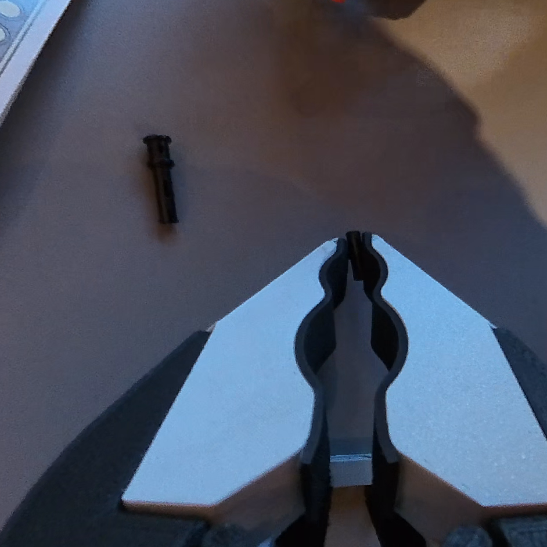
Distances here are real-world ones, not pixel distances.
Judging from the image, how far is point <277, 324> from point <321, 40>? I get 11.7 centimetres.
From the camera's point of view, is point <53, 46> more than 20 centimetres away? no
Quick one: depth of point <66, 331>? About 12.8 centimetres from the camera.
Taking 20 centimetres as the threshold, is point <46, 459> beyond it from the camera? no
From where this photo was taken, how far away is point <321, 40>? 16.8 centimetres from the camera.
